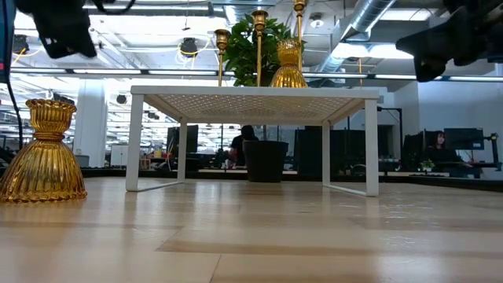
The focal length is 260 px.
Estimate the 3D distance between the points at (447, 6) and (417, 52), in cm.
9.9
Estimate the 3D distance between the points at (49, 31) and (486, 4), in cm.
57.2
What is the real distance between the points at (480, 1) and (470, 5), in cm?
1.6
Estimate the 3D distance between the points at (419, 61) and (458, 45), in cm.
11.1
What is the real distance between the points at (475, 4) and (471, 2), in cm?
0.7
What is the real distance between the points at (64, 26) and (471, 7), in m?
0.55
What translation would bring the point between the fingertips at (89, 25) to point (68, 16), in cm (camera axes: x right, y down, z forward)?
-1.8, -0.7, -0.7
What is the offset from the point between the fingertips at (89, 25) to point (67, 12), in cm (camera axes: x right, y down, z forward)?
-1.6, -1.0, -1.0
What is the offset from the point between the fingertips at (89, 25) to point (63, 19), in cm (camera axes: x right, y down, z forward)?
-2.8, -0.6, -0.1
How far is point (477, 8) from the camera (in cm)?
33.4
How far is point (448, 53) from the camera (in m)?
0.34
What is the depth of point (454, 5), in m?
0.37
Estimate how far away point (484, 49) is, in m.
0.33
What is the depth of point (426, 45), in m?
0.34
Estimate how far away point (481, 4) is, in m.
0.33
